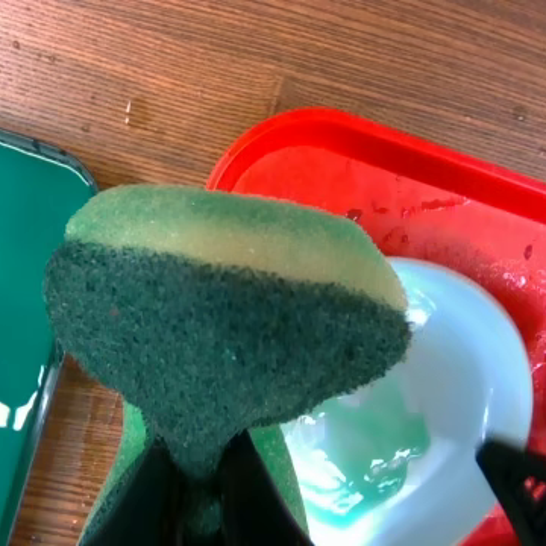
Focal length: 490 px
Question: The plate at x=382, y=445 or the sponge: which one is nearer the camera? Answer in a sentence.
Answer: The plate at x=382, y=445 and the sponge differ in depth, and the closer of them is the sponge.

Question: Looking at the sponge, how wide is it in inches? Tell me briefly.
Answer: The width across the sponge works out to 1.8 inches.

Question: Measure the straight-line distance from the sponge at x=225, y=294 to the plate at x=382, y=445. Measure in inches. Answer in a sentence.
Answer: The estimated distance from the plate at x=382, y=445 to the sponge at x=225, y=294 is 9.1 inches.

